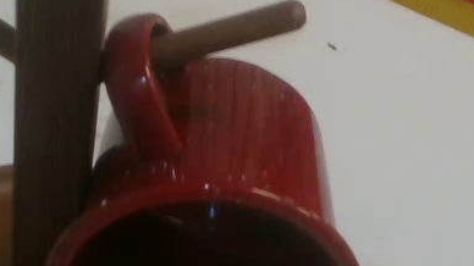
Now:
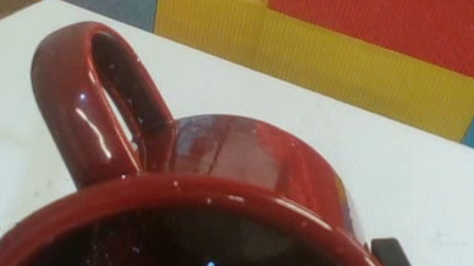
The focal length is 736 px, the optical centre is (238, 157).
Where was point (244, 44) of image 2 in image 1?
hidden
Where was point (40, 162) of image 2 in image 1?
hidden
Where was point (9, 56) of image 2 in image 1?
out of view
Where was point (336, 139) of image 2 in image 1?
out of view
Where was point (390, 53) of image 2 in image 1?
out of view
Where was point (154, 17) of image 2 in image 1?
out of view
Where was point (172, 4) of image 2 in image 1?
out of view
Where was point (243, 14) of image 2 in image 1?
out of view
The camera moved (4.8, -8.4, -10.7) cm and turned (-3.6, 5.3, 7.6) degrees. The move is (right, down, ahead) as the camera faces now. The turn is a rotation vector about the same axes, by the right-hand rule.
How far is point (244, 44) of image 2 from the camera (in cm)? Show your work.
In image 1: hidden, so can't triangulate
Estimated depth ≈ 98.2 cm
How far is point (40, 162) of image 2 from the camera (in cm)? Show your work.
In image 1: hidden, so can't triangulate
Estimated depth ≈ 56.2 cm
